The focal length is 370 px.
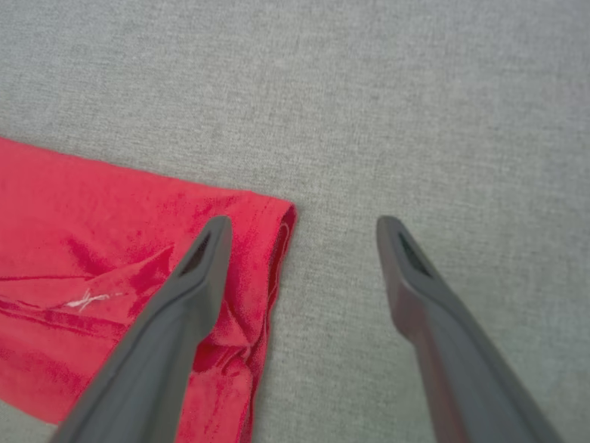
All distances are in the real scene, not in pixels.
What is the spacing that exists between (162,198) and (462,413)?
157 millimetres

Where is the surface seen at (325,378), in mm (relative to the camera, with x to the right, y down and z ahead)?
(13, 68, 163)

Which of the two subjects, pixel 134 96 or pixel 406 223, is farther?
pixel 134 96

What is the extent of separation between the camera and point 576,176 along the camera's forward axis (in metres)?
0.159

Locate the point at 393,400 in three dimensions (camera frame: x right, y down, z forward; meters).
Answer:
(0.041, 0.075, 0.157)

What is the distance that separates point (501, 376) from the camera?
0.212ft

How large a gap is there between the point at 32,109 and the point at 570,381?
30.4cm

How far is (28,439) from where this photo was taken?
0.635 feet

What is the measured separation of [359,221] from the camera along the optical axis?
0.556ft

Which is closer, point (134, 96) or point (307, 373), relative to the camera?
point (307, 373)

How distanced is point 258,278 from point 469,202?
0.326ft

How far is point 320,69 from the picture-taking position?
187 mm

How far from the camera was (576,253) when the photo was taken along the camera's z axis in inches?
6.03

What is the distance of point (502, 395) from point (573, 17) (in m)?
0.200

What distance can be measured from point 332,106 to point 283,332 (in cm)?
11.0

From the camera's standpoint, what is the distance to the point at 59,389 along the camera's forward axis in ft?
0.578

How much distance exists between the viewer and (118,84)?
0.206 meters

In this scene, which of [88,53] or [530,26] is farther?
[88,53]

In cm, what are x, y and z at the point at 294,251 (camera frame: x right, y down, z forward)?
(-0.1, 1.3, 17.2)

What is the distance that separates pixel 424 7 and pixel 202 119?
13.0cm

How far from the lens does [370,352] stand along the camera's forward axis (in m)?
0.161
